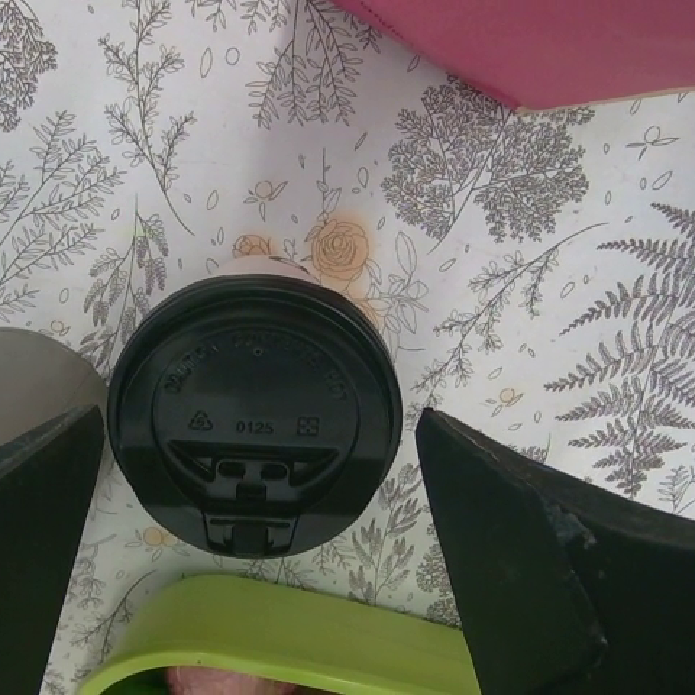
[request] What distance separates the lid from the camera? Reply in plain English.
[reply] Maybe 16 cm.
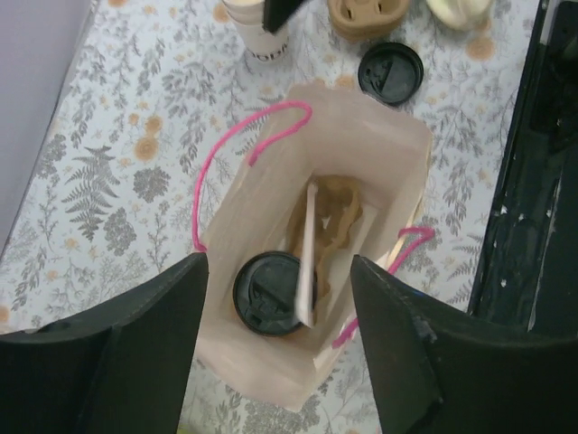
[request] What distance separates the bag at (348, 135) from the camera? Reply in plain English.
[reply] Maybe 31 cm.
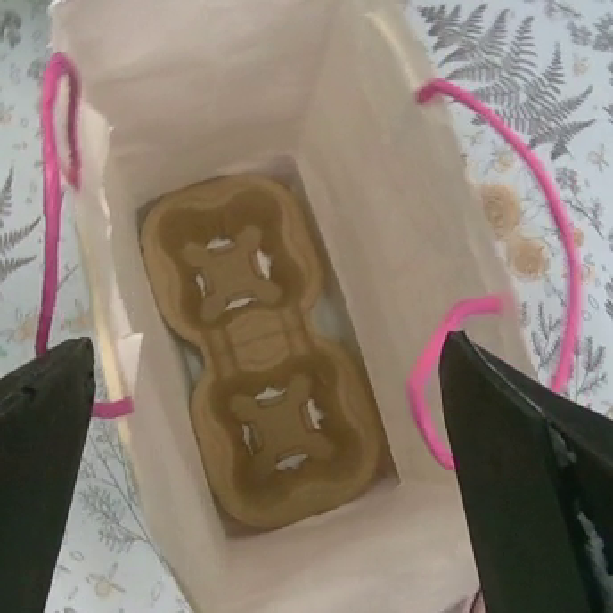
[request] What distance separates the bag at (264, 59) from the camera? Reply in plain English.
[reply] Maybe 31 cm.
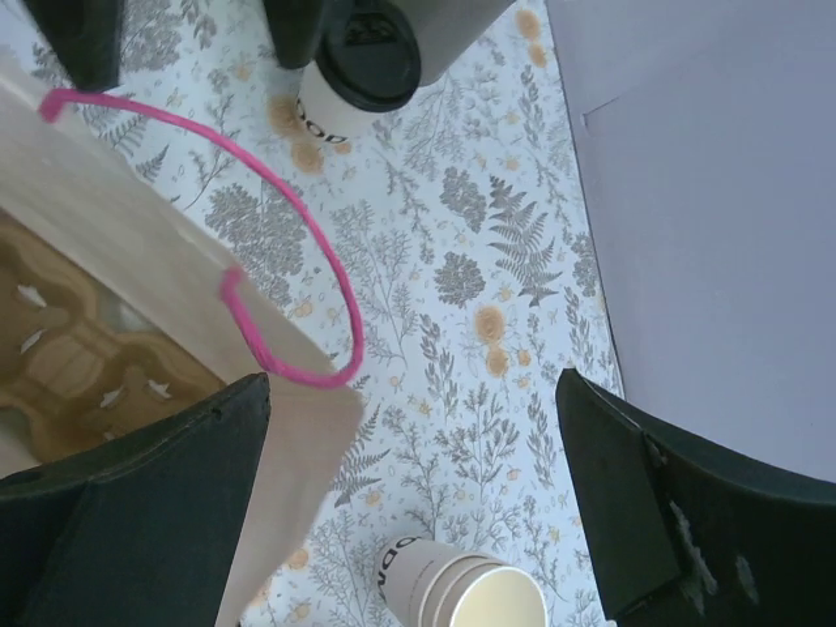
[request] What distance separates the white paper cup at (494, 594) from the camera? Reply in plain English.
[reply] Maybe 36 cm.
